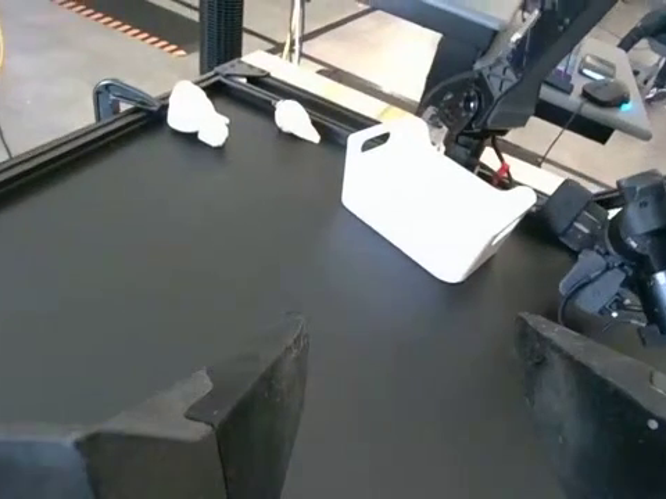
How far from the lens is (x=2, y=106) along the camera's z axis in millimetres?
2038

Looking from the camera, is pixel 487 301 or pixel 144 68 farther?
pixel 144 68

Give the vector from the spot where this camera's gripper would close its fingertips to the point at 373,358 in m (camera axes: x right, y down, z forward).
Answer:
(0.017, 0.077, 0.289)

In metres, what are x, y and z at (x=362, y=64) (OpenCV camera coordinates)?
(0.211, -1.272, 3.087)

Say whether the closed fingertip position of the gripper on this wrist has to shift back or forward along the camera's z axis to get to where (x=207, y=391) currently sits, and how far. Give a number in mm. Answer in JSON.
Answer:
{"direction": "back", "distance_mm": 39}

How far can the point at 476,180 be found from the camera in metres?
0.520

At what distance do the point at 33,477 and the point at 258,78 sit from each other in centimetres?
73.7

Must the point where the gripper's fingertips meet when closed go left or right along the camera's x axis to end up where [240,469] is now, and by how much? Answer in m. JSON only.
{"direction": "left", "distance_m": 0.034}

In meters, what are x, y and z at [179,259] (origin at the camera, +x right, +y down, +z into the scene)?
(-0.143, 0.010, 0.436)

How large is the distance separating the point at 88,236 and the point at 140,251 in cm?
4.9

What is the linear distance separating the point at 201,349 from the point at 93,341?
0.261 feet

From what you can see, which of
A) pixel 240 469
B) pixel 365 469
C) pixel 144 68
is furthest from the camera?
pixel 144 68

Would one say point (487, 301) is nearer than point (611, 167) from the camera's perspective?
Yes

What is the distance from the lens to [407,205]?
1.555 feet

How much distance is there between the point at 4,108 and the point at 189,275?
2.138 metres

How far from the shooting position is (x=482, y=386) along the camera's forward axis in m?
0.395

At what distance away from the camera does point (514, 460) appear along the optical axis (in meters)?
0.348

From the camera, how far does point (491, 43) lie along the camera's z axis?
2.811ft

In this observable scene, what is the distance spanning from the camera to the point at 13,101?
2.079 metres

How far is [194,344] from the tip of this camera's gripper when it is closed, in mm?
301

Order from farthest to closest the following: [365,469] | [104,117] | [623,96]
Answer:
1. [623,96]
2. [104,117]
3. [365,469]

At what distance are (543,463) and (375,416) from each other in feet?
0.473

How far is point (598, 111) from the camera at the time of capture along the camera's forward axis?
0.829 m

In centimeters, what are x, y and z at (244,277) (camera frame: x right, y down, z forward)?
(-8.2, 2.7, 43.6)

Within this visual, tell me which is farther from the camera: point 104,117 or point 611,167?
point 611,167

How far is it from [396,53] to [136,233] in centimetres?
333.7

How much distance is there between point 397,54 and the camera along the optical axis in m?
3.377
